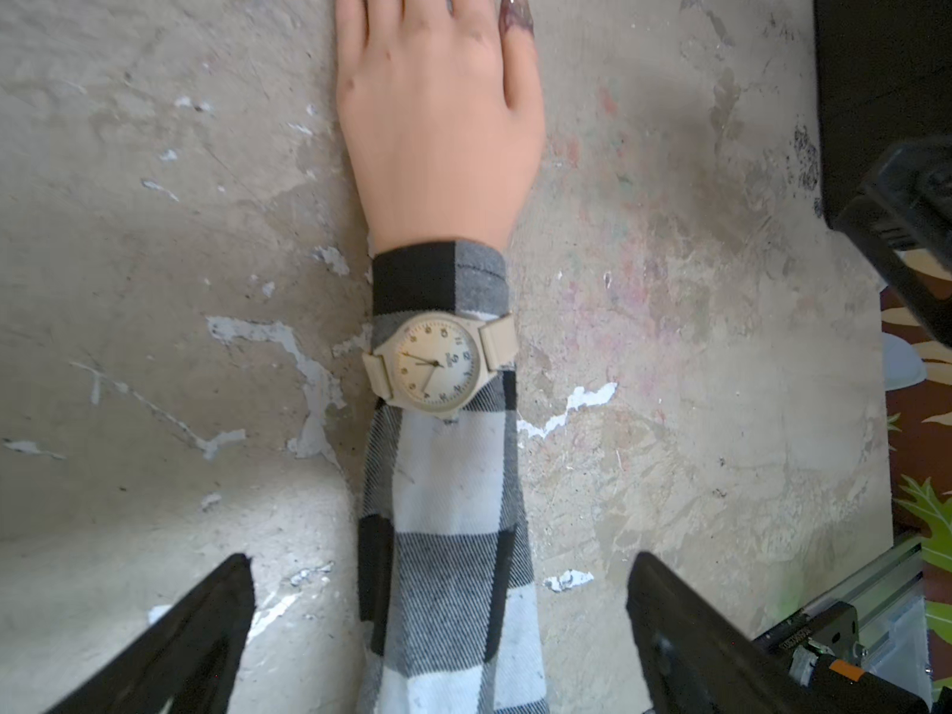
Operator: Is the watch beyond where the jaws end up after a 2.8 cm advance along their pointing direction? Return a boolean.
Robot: True
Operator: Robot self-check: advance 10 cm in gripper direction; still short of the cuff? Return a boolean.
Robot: False
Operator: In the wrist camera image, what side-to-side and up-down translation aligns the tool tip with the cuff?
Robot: 0.2 cm left, 4.6 cm up.
